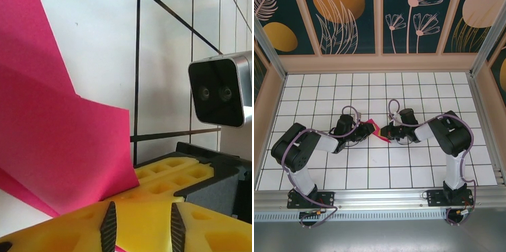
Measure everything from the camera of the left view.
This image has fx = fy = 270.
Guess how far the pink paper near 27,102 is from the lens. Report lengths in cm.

10.1 centimeters or so.

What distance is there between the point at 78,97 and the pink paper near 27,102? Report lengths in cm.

Best guess: 2.7 centimeters.

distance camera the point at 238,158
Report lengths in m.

Somewhere near 0.153 meters.

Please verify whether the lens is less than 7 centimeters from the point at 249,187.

No.

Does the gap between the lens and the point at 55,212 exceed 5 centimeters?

Yes.

